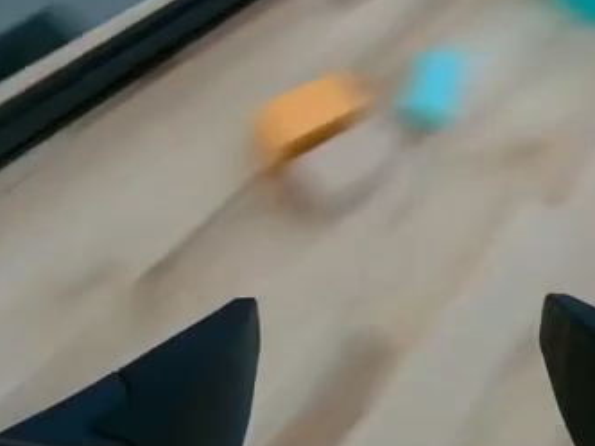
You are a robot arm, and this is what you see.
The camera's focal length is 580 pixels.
Query: In this photo, which edge of the light blue block at (434, 83) faces toward the tan block at (341, 174): left or right? Return JSON.
Result: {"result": "left"}
Query: From the camera's view, would pushing the light blue block at (434, 83) on its left side make it slide toward the orange block at (310, 113)? Return JSON.
Result: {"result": "no"}
